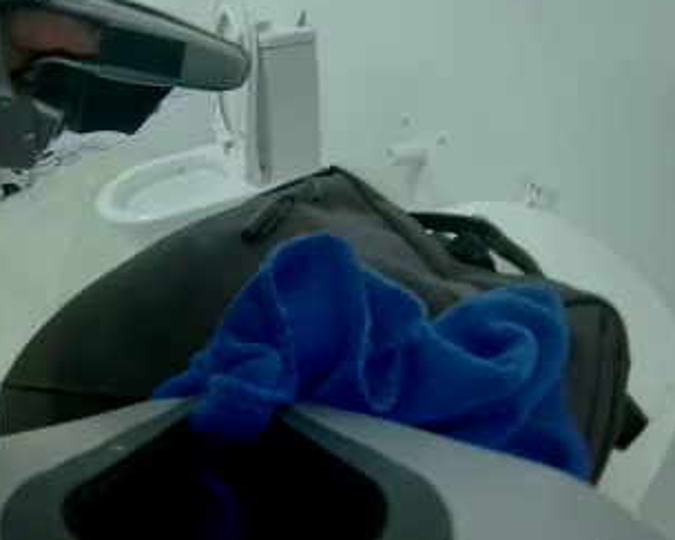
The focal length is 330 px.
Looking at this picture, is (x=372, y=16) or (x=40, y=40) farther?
(x=372, y=16)

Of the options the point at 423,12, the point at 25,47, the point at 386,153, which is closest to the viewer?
the point at 25,47

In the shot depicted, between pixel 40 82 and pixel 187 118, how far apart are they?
1.427 m

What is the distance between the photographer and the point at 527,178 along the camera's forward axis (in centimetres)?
65.8

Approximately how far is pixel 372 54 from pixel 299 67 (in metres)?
0.444

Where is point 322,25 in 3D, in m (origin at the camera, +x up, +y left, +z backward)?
(0.922, 0.006, -1.100)

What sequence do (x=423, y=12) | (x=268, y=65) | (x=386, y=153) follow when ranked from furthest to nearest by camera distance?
(x=386, y=153) → (x=423, y=12) → (x=268, y=65)

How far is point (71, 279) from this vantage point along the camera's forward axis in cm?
103.6

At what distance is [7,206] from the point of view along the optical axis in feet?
4.547

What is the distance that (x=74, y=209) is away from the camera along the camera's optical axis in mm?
1391

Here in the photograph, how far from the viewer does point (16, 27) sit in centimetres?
8.6

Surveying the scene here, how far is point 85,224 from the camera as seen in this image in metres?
1.296

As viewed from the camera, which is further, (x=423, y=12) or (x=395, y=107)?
(x=395, y=107)

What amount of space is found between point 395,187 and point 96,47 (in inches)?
40.79

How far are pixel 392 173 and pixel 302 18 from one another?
0.799m

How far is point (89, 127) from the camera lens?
15.6 cm

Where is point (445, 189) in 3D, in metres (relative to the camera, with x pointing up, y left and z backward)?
(0.205, -0.289, -0.886)

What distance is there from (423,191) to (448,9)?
474 millimetres

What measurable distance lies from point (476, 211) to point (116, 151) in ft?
7.864

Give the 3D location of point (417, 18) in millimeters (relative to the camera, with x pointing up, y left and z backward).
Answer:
(609, -236, -729)

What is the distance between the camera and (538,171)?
630 millimetres

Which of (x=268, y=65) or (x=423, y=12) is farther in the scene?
(x=423, y=12)

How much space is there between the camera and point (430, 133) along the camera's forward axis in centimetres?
85.9
